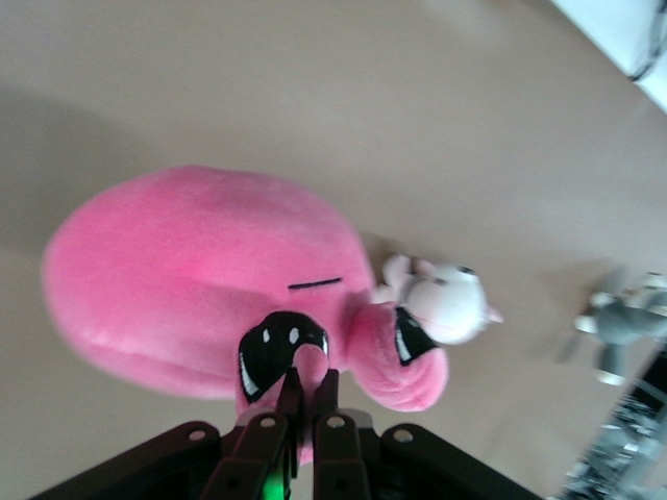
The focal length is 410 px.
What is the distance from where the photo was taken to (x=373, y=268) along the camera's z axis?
2.145 ft

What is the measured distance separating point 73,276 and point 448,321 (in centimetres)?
45.7

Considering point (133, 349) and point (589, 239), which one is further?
point (589, 239)

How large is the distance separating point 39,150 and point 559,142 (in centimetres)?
77.6

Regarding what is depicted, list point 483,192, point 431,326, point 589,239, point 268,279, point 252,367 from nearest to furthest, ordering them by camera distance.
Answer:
point 252,367 < point 268,279 < point 431,326 < point 483,192 < point 589,239

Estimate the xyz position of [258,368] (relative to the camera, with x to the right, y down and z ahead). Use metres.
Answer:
(-0.030, 0.044, 0.158)

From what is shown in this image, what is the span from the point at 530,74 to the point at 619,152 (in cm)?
32.5

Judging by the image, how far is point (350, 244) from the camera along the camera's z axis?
21.5 cm

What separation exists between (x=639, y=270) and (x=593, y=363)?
289 mm

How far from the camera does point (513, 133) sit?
2.190ft

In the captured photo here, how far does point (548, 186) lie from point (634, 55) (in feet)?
0.853

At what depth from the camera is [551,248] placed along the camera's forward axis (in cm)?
83.5

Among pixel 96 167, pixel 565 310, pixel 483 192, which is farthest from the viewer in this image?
pixel 565 310

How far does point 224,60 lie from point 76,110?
6.32 inches

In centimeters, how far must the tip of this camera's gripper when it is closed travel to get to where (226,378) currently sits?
4.0

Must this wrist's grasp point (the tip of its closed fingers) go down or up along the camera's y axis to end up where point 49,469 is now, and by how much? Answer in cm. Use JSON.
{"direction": "down", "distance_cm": 23.2}

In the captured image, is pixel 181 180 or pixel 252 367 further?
pixel 181 180

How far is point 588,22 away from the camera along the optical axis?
2.086ft

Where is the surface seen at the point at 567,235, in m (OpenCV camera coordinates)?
(0.484, -0.039, 0.842)

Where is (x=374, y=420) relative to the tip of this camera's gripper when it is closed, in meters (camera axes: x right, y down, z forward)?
(0.086, 0.270, 0.641)

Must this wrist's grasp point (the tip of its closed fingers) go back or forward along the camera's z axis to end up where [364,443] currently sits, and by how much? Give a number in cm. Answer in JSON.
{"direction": "back", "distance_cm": 4.9}

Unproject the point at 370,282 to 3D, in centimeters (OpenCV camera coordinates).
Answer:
(1.8, 1.5, 22.0)

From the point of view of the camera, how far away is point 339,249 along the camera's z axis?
0.679 ft

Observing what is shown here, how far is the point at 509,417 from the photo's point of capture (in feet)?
3.441

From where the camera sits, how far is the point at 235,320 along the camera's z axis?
0.179 meters

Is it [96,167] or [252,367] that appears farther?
[96,167]

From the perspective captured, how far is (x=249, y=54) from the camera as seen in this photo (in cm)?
45.3
